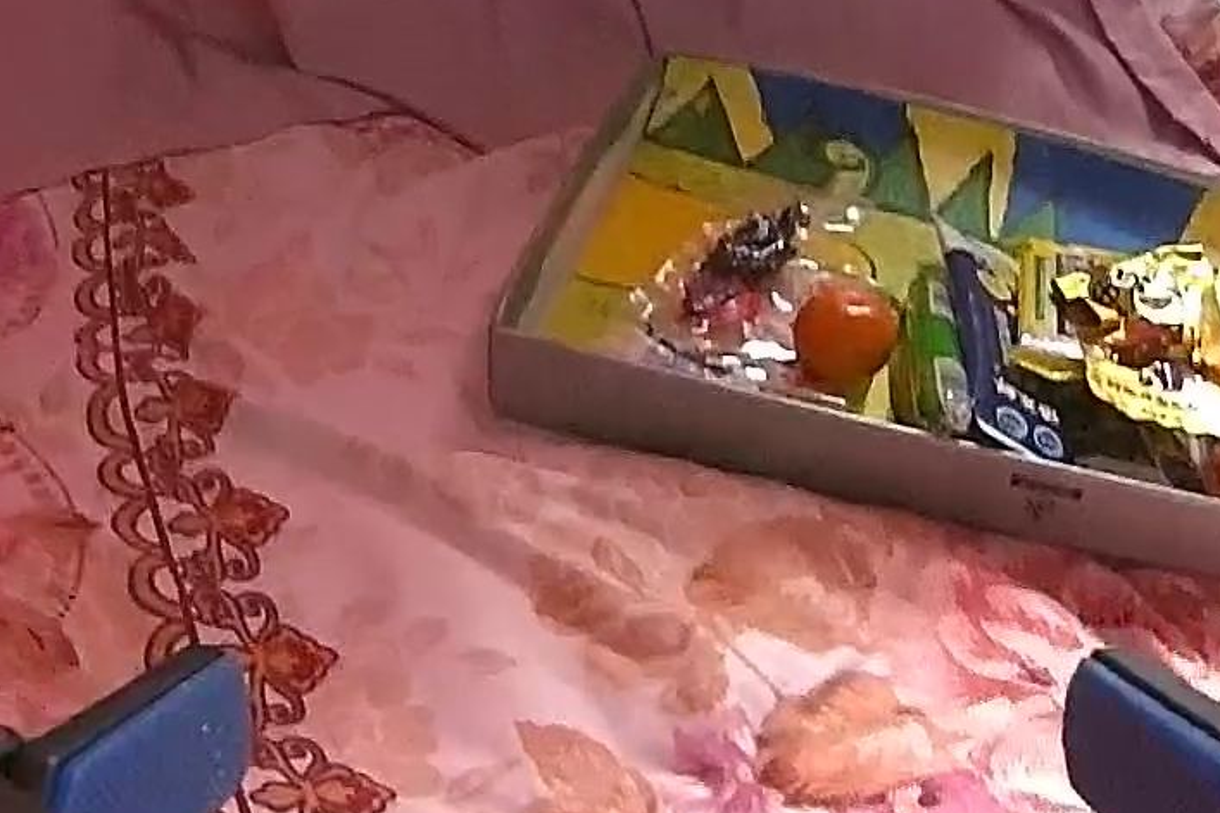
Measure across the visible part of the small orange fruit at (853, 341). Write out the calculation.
Actual size ≈ 3.5 cm
Opposite edges: (796, 313), (890, 360)
Size in the image = √((890 − 796)² + (360 − 313)²) = 105 px
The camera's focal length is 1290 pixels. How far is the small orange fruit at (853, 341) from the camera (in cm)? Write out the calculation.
Distance from the camera = focal length × actual size / size in the image = 1290 × 3.5 / 105 = 43.0 cm
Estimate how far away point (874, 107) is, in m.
0.587
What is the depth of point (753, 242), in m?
0.459
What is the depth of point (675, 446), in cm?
40.6
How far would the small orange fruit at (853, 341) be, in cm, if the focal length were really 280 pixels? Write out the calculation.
Distance from the camera = focal length × actual size / size in the image = 280 × 3.5 / 105 = 9.3 cm
